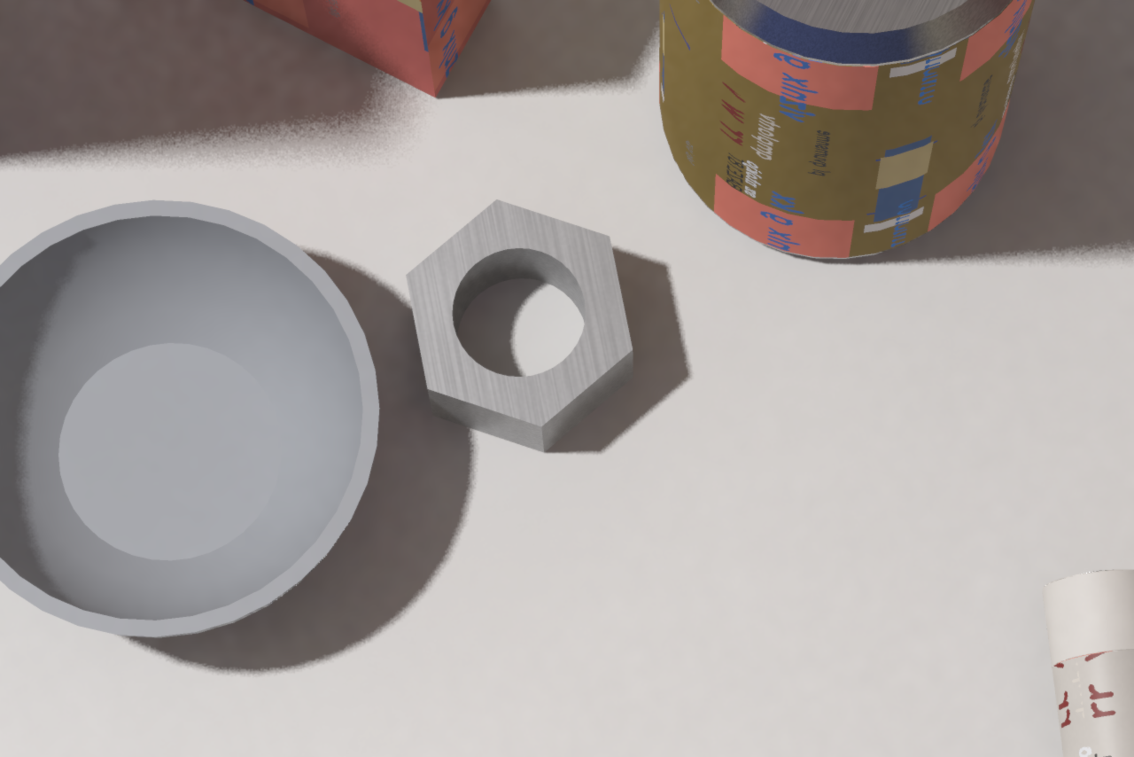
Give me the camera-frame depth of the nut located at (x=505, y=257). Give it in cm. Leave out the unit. 81.9
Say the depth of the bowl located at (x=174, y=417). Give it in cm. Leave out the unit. 82.4
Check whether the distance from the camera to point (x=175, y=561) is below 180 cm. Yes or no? yes
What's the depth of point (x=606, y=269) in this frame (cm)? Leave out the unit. 81.3
